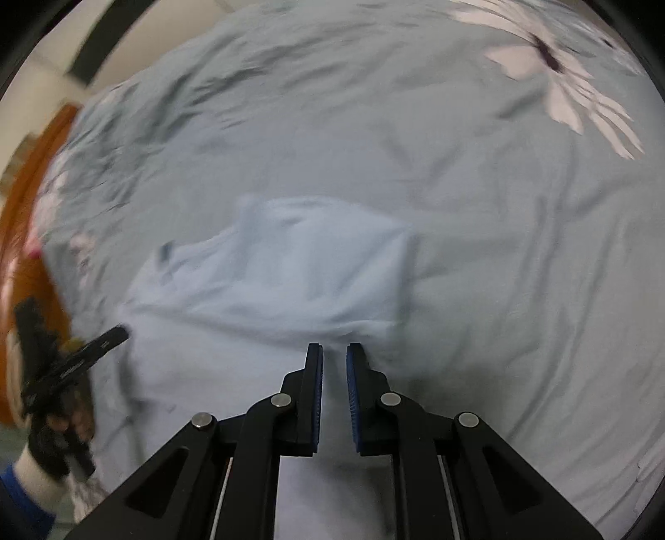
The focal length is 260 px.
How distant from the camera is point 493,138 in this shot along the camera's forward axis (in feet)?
0.432

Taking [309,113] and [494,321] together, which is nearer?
[494,321]

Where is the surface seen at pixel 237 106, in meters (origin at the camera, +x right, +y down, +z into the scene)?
(-0.118, -0.225, 0.244)

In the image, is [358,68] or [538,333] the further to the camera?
[358,68]

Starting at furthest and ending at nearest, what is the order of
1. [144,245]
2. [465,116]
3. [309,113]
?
[144,245]
[309,113]
[465,116]

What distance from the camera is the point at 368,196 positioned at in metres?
0.166

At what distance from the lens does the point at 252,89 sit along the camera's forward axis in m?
0.234

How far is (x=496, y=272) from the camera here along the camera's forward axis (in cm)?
12.3

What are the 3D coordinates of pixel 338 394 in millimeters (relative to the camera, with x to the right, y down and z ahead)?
(3, 64, 143)

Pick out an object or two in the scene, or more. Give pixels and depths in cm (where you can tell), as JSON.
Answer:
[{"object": "small dark collar", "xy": [166, 251]}, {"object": "orange wooden board", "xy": [25, 207]}, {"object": "shirt", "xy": [290, 270], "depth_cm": 16.6}]

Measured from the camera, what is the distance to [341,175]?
17.8 cm

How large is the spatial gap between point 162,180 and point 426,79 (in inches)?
14.70

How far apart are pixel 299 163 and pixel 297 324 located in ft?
0.441

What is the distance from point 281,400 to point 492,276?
125 mm

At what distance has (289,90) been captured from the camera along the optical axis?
0.214 meters

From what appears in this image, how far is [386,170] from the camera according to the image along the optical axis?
163 millimetres

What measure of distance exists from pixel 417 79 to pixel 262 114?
6.62 inches

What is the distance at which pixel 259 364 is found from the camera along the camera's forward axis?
16.7 centimetres
